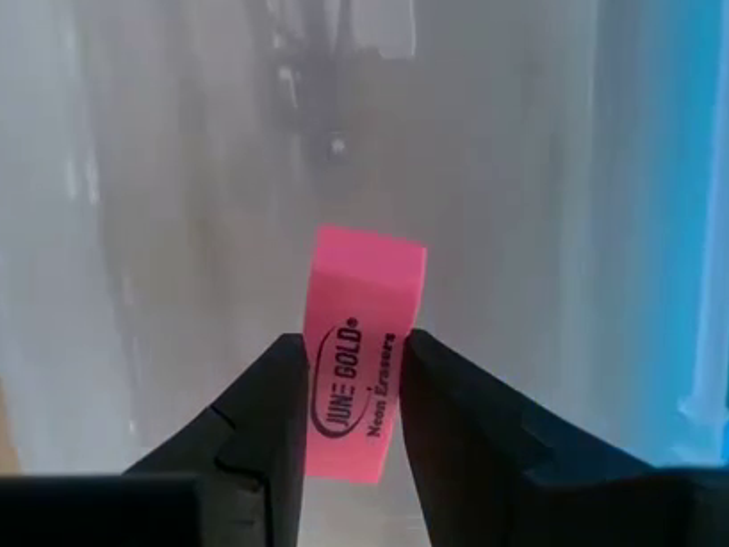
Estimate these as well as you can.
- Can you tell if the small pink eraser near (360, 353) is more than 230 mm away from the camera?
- no
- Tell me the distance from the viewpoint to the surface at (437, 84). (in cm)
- That's 12.8 cm.
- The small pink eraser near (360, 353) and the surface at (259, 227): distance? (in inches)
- 2.0 in
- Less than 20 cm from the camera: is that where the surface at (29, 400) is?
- yes
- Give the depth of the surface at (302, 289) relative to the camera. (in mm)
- 140 mm, roughly.
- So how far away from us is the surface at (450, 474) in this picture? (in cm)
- Close to 7.8 cm.
